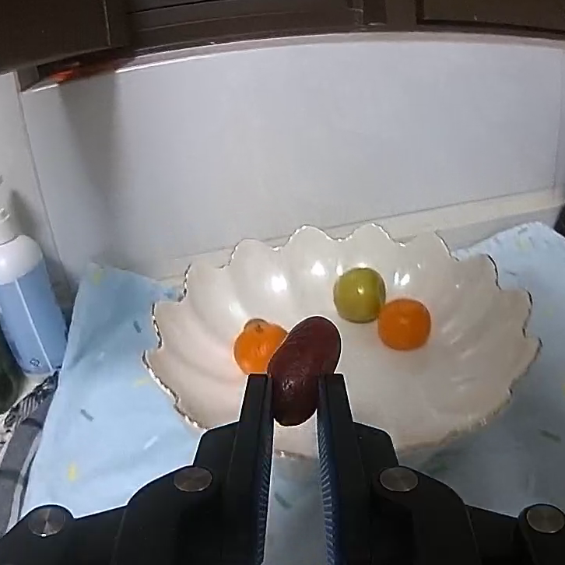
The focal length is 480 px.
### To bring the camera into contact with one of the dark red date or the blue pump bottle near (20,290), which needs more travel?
the blue pump bottle

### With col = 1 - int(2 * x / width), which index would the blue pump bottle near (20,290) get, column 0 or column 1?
column 1

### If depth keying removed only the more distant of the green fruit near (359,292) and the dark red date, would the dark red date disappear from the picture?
no

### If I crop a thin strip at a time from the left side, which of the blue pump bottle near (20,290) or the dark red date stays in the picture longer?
the dark red date

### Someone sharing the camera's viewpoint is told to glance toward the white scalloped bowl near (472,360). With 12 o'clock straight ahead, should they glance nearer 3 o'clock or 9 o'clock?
3 o'clock

